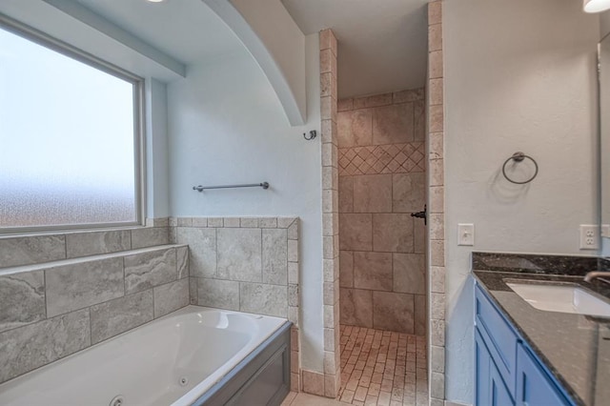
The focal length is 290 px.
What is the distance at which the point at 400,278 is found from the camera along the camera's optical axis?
9.93ft

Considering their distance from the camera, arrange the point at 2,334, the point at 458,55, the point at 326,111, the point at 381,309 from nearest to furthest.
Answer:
the point at 2,334 → the point at 458,55 → the point at 326,111 → the point at 381,309

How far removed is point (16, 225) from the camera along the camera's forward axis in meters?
1.73

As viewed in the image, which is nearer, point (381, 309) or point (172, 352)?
point (172, 352)

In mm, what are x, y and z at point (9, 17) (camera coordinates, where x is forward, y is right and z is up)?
(1686, -1744, 1093)

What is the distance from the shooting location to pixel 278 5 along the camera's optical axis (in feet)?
5.77

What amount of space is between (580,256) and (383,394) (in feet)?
4.97

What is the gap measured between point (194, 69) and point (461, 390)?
123 inches

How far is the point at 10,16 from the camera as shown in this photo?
1684 millimetres

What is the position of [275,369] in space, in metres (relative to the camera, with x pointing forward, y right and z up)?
(1.89, -0.19, -1.10)

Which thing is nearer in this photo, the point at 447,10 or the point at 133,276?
the point at 447,10

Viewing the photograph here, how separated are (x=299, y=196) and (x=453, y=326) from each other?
4.27 feet

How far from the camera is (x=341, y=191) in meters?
3.27

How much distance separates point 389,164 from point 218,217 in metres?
1.84

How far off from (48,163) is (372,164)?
2.75 meters

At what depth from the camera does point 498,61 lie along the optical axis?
5.45 ft

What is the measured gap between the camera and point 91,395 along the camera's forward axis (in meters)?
1.59

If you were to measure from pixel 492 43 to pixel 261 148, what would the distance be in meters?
1.63

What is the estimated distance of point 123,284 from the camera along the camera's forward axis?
1979mm

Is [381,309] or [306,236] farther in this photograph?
[381,309]

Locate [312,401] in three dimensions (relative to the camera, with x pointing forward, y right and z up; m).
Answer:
(1.99, 0.05, -1.38)

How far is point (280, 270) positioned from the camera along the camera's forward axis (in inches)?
85.7

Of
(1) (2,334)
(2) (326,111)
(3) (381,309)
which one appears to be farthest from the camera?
(3) (381,309)
